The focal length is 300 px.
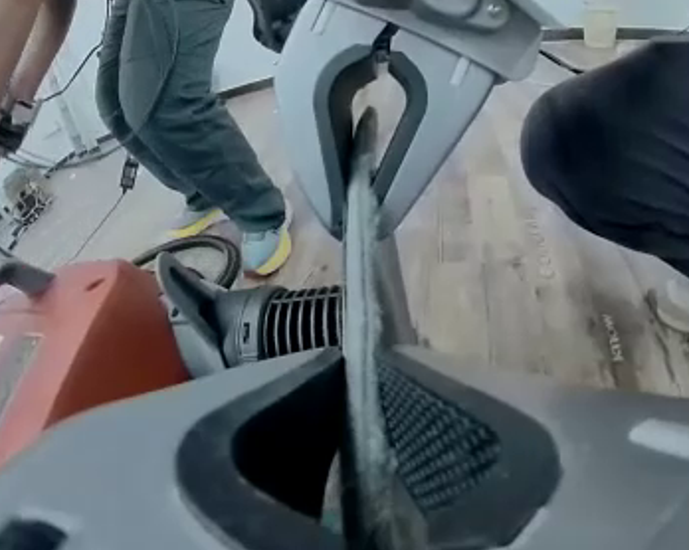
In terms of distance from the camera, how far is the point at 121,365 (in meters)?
0.12

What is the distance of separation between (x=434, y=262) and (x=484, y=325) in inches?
7.06

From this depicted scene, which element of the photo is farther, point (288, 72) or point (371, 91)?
point (371, 91)

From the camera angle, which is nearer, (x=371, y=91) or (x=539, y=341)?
(x=539, y=341)

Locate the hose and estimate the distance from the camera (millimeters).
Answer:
[268,321], 149 millimeters

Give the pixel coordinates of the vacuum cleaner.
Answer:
(32, 368)

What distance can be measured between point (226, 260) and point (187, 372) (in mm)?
711

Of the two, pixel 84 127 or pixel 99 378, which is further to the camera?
pixel 84 127

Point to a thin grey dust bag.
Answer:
(365, 295)

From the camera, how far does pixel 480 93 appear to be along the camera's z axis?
0.357 feet

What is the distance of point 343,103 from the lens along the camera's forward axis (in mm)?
138

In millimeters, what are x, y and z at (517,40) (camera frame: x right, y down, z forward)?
(77, -97, 92)

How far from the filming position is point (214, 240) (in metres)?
0.88

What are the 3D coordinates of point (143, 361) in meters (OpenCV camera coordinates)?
(-0.096, 0.046, 0.132)

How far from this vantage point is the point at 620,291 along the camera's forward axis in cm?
46.2

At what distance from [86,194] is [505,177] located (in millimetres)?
2641

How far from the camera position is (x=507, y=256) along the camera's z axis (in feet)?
1.96

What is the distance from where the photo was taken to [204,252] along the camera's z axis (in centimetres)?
87.3

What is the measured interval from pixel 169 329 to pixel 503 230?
2.257 feet

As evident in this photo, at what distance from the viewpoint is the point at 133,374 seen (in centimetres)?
12.6
